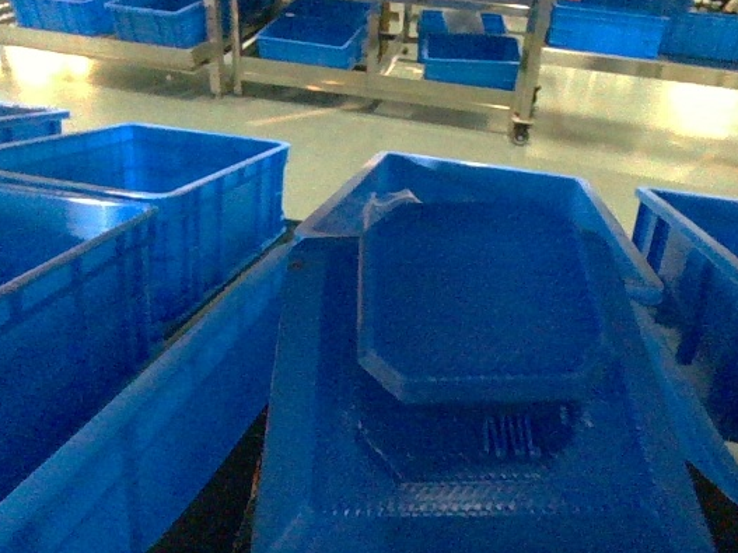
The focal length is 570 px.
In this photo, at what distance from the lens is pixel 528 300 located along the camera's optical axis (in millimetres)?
67

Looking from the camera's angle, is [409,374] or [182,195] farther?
[182,195]

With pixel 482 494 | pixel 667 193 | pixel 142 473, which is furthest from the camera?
pixel 667 193

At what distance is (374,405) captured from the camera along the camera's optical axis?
0.208 feet

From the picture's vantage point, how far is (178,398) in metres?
0.33

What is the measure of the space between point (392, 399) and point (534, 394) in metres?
0.01

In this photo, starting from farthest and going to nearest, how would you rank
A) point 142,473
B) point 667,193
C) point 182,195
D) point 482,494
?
point 667,193
point 182,195
point 142,473
point 482,494

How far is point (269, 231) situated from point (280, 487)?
0.94 metres

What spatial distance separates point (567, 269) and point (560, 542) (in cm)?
3.2

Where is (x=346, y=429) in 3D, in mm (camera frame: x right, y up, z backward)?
(-2, -17, -64)

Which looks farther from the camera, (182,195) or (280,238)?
(280,238)

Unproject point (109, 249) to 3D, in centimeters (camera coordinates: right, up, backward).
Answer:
(-23.4, 2.4, -51.8)

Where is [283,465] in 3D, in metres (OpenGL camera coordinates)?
(-0.009, -0.021, -0.062)

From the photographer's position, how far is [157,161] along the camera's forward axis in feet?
3.44

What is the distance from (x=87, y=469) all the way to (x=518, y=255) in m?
0.25

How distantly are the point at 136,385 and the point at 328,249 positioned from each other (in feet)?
0.89

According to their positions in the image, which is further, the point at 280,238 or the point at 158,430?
the point at 280,238

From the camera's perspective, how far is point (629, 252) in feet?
1.93

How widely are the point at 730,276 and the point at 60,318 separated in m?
0.62

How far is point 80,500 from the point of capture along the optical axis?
256 millimetres

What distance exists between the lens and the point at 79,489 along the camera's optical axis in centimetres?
25.5

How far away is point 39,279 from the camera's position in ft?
1.41

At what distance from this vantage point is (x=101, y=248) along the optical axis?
50.5cm
